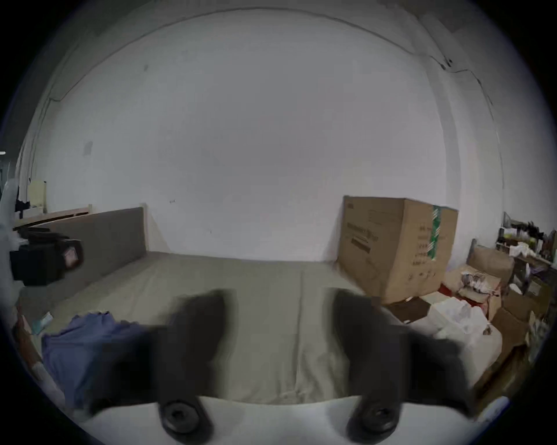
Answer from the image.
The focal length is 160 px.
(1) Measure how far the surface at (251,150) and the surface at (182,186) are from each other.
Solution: approx. 544 millimetres
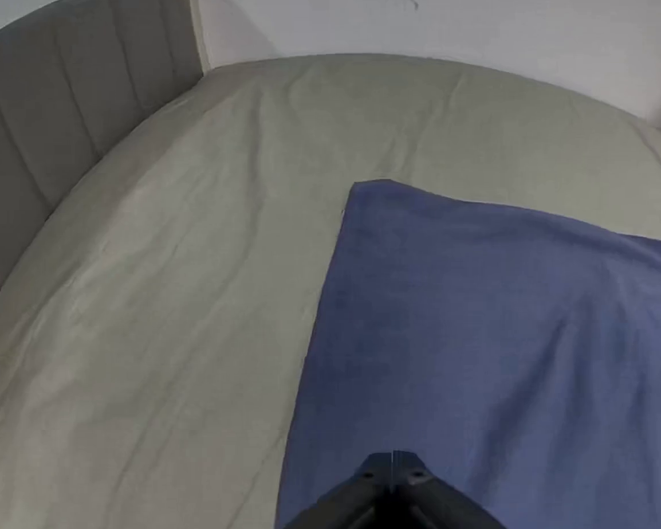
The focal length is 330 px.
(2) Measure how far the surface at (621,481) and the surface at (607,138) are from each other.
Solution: approx. 644 millimetres
